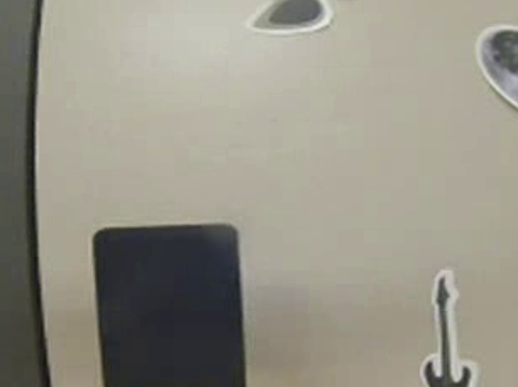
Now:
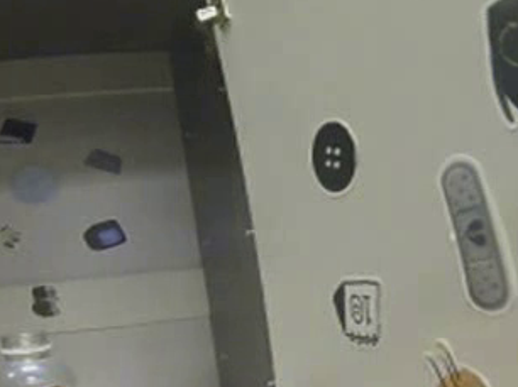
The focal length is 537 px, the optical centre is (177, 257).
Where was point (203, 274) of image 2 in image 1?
hidden
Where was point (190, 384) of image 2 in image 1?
hidden
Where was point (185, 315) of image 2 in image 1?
hidden
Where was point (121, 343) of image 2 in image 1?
hidden
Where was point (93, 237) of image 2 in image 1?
hidden
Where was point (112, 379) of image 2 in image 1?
hidden
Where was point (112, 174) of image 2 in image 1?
hidden
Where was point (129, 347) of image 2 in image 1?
hidden
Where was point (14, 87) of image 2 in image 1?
hidden
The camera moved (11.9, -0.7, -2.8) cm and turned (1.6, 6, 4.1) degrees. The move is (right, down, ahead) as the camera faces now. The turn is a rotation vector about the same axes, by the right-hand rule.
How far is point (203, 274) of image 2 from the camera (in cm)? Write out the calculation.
Same point in image 1: hidden, so can't triangulate
Depth by eye ≈ 28.1 cm
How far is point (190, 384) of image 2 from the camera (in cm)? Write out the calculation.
Same point in image 1: hidden, so can't triangulate
Depth by eye ≈ 27.9 cm
